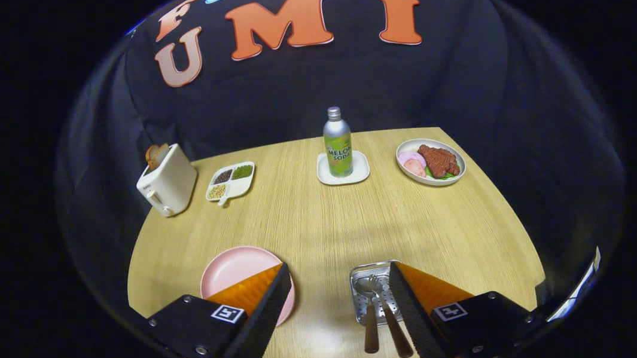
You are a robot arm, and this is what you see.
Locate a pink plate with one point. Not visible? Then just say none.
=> (236, 267)
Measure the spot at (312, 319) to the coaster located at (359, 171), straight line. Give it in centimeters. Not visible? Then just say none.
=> 40.2 centimeters
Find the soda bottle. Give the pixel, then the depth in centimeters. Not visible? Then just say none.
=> (338, 144), 41.9 centimeters
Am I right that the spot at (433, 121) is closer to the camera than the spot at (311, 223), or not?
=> No
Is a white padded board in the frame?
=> No
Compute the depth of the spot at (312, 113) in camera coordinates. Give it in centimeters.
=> 67.2 centimeters
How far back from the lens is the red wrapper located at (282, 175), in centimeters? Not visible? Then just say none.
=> none
